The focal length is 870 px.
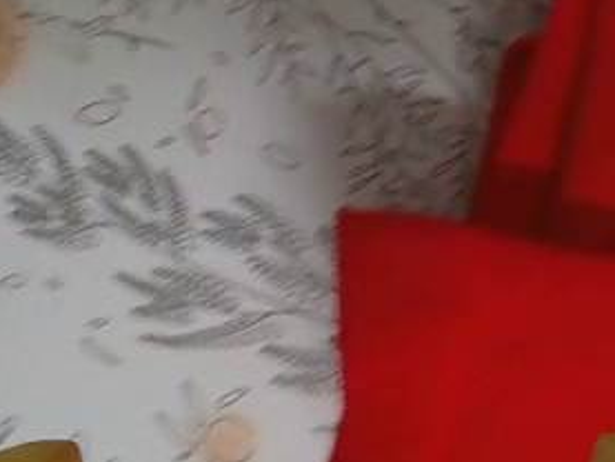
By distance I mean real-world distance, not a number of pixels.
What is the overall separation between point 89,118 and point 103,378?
0.06 m

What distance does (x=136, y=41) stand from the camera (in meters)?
0.18

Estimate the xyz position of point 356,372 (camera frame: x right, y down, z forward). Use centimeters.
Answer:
(1.0, 2.7, 17.0)

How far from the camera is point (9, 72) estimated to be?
18.2cm

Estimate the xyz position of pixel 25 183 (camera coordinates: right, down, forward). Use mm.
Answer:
(-60, -10, 185)

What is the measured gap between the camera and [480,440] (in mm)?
168

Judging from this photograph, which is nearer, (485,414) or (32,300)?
(485,414)

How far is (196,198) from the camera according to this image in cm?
18.4

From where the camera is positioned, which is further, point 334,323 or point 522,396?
point 334,323

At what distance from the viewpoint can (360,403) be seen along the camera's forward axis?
0.562 ft

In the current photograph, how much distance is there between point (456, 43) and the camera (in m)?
0.18

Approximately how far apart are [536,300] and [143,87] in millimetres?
91

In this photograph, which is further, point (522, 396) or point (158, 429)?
point (158, 429)

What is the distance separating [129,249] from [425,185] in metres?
0.06

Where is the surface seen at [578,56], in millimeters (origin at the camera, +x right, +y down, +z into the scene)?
(52, -33, 162)

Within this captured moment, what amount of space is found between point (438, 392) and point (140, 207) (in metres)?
0.07

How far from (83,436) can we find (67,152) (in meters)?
0.06

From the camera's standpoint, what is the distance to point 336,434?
0.615 ft

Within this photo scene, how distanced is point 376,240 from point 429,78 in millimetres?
38

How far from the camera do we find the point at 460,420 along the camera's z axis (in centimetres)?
16.8

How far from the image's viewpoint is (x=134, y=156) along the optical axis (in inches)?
7.21
